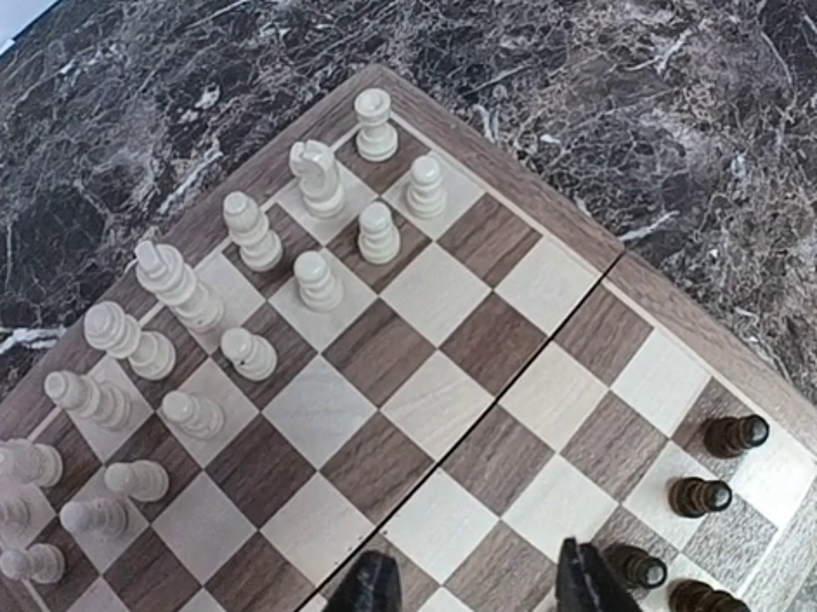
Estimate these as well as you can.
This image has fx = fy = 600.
### How far in the gripper's pointing direction does the dark pawn at (x=710, y=609) lie beyond the fingertips? I need it in mm.
33 mm.

### Along the approach axis, how far is the board at (x=509, y=385) ahead of the jaws? I need it in mm.
110 mm.

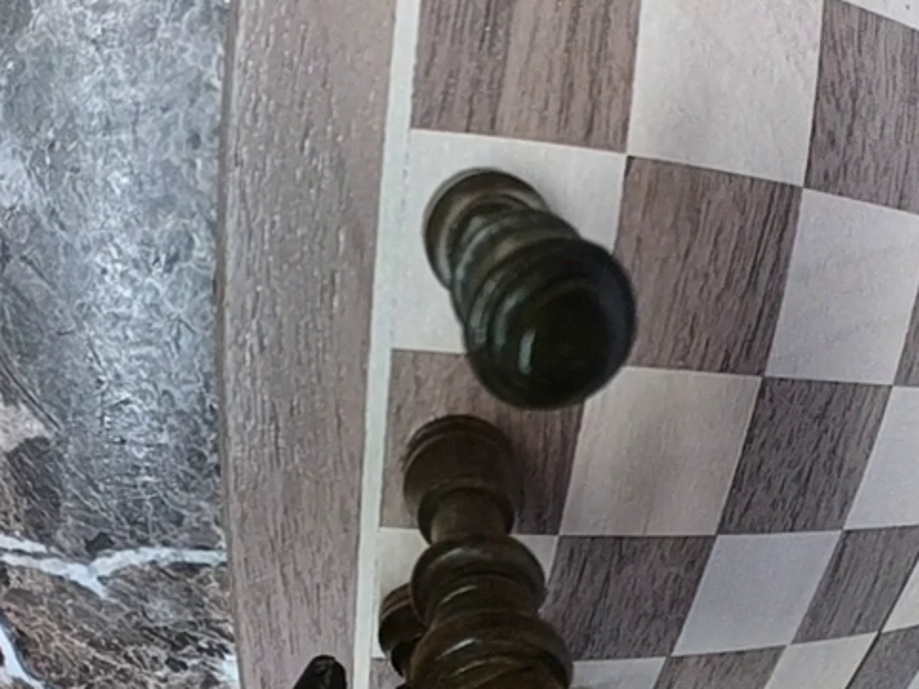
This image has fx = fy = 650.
### How far in the gripper's pointing direction does the square checkered wooden board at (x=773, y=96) lie beyond the fingertips? I need it in mm.
27 mm.

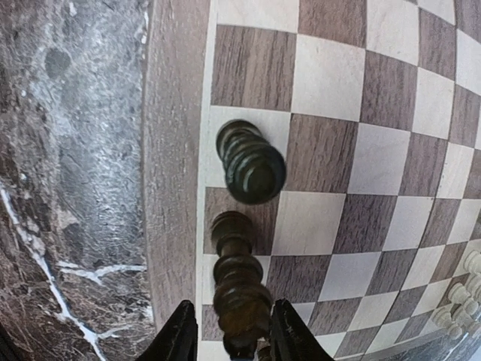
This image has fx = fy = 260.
### How far in the gripper's pointing direction does the square checkered wooden board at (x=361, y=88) lie beyond the fingertips? I need it in mm.
36 mm.

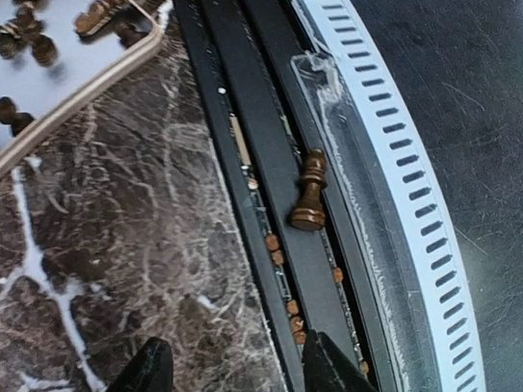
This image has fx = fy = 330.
### How far in the gripper's pointing direction does the dark pawn at (x=308, y=217) lie beyond the fingertips? I need it in mm.
75 mm.

